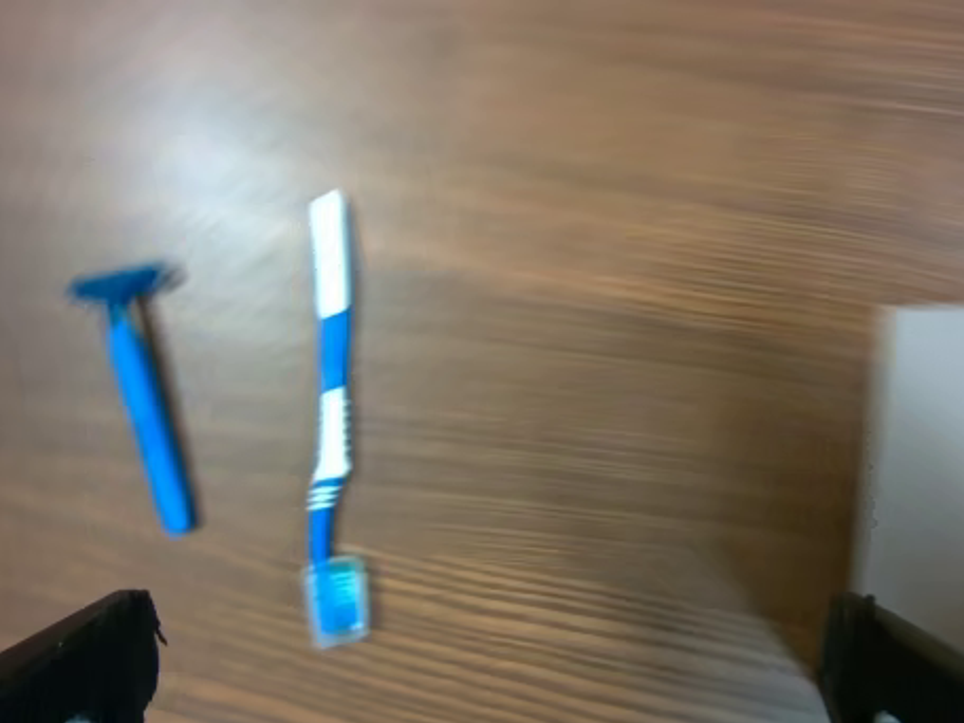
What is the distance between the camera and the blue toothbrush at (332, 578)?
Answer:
~0.291 metres
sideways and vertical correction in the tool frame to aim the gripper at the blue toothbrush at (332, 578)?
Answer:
0.067 metres left; 0.130 metres down
